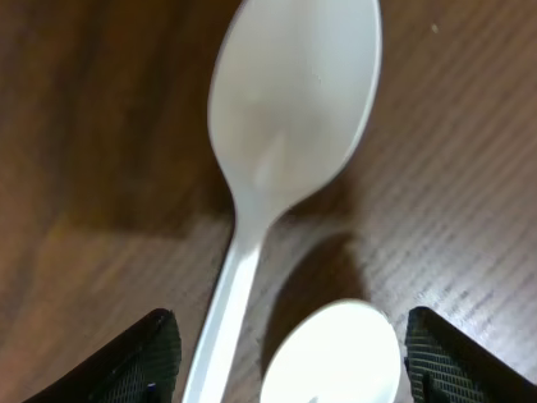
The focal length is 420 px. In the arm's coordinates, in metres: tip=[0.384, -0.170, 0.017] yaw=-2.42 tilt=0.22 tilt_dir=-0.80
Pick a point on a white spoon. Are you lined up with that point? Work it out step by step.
White spoon: at (333, 372)
Where the gripper would land: (286, 288)
Error right in the picture ≈ 0.014 m
Error up in the picture ≈ -0.025 m
Picture right, in the arm's axes = (cos(yaw), sin(yaw)) = (cos(-2.42), sin(-2.42)) = (-0.751, -0.661)
Picture up, in the arm's axes = (-sin(yaw), cos(yaw)) = (0.661, -0.751)
Move = error right · picture right + error up · picture up = 0.014 · (-0.751, -0.661) + (-0.025) · (0.661, -0.751) = (-0.027, 0.010) m
Goal = tip + move = (0.384, -0.170) + (-0.027, 0.010) = (0.357, -0.160) m
Distance to move = √((-0.027)² + 0.010²) = 0.029 m
Lined up (within 0.02 m)? 0.029 ≥ 0.02, so no
